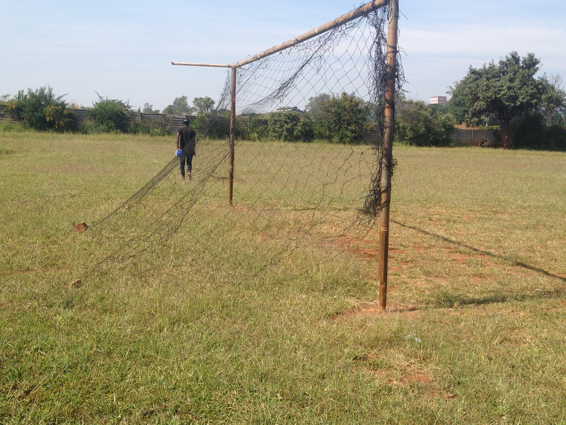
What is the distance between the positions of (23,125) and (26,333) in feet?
92.4

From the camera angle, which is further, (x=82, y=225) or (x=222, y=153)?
(x=222, y=153)

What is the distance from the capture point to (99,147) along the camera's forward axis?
1968cm

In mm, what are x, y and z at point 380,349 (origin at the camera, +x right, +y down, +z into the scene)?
(645, 907, 3298)

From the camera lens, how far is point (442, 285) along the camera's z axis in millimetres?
4717

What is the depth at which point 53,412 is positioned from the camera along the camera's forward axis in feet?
8.40

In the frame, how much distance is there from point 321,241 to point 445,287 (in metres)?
2.02

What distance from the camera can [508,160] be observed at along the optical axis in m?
23.6

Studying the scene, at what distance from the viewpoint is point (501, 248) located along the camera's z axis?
624 centimetres

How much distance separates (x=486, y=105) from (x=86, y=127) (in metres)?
25.5

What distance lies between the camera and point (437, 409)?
259cm

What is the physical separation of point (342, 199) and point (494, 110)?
29.3m

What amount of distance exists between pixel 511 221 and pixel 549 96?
2876 centimetres

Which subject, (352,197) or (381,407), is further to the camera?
(352,197)

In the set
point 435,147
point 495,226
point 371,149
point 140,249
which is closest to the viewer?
point 371,149

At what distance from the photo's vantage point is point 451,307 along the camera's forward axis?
4180 millimetres

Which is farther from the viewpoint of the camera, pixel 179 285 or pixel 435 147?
pixel 435 147

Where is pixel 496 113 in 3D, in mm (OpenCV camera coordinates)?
(15016, -6957, 34484)

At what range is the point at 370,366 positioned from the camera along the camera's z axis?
3098 millimetres

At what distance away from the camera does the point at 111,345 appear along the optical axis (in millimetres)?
3230

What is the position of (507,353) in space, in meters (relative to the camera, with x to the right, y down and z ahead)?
(1.49, 0.94, 3.25)

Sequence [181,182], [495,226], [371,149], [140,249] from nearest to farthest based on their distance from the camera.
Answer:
[371,149]
[140,249]
[495,226]
[181,182]

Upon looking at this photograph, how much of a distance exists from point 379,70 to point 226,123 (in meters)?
3.95
